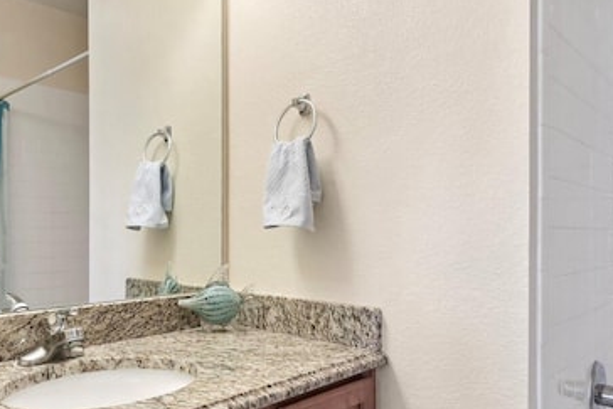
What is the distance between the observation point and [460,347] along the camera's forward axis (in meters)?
1.18

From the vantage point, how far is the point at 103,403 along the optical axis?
3.47ft

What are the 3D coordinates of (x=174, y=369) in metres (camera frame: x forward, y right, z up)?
(1.11, -0.29, -0.36)

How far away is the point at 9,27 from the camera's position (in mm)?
1140

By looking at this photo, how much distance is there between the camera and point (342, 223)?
4.45 ft

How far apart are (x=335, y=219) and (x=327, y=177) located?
0.11 metres

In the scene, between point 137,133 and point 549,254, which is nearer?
point 549,254

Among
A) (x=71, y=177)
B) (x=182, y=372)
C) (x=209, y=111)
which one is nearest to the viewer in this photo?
(x=182, y=372)

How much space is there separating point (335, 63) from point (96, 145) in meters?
0.67

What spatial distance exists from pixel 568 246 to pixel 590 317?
314mm

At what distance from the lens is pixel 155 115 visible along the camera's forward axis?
1532 mm

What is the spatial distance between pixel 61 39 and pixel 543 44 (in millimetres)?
1082

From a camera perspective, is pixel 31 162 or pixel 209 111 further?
pixel 209 111

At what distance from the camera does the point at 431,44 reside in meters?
1.25

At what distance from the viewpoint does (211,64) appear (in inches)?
62.8

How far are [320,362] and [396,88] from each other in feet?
2.12

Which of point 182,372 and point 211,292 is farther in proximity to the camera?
point 211,292

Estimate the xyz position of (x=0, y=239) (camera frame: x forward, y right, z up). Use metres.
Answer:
(1.10, -0.69, -0.08)

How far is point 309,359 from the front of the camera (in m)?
1.16

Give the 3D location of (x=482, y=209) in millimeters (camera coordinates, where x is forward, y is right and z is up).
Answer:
(1171, 351, -12)

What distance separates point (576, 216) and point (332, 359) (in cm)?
68

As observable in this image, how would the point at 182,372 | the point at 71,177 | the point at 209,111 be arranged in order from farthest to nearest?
the point at 209,111, the point at 71,177, the point at 182,372

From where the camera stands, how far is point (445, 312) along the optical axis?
120cm
